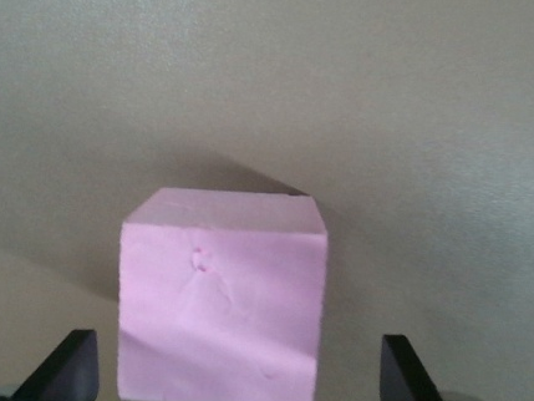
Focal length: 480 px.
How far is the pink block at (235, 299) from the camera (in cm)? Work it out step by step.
True size ≈ 6.2 cm
Endpoints: (121, 293), (321, 305)
Size in the image = √((321 − 121)² + (305 − 293)²) = 200 px
Depth = focal length × true size ÷ size in the image = 480 × 6.2 ÷ 200 = 14.9 cm
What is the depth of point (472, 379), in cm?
22.2
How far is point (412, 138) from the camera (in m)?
0.20
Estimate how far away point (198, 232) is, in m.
0.15
